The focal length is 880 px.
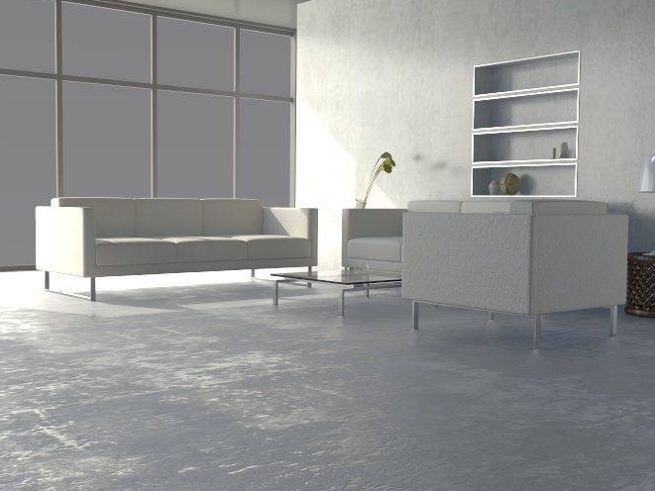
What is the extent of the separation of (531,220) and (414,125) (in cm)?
347

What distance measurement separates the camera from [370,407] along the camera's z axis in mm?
2749

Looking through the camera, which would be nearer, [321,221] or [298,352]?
[298,352]

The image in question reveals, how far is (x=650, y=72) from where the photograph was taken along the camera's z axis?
218 inches

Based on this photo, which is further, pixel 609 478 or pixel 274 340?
pixel 274 340

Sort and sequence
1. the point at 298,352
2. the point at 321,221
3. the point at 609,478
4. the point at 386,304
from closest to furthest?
the point at 609,478 → the point at 298,352 → the point at 386,304 → the point at 321,221

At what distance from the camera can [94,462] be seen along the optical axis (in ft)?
7.01

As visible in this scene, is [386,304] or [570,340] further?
[386,304]

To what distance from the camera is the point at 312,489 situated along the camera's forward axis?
77.0 inches

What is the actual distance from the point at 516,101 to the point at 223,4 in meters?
3.20

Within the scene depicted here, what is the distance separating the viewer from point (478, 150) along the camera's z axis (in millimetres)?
6717

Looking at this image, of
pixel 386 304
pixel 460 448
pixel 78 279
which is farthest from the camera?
pixel 78 279

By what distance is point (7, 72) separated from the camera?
7628 millimetres

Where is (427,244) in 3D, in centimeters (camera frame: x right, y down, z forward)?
(49, -1, 428)

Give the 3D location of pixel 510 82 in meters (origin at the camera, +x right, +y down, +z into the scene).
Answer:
(1.38, -1.23, 6.66)

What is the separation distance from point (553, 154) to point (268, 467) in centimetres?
464

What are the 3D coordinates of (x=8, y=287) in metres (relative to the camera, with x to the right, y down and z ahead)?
(-2.31, 0.31, 6.33)

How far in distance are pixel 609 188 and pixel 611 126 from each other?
16.0 inches

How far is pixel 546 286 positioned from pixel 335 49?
4550mm

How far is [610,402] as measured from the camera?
9.37 feet

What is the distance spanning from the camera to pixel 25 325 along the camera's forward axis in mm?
4451

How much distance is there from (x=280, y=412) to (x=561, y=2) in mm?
4372

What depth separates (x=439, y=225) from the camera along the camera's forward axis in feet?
13.8
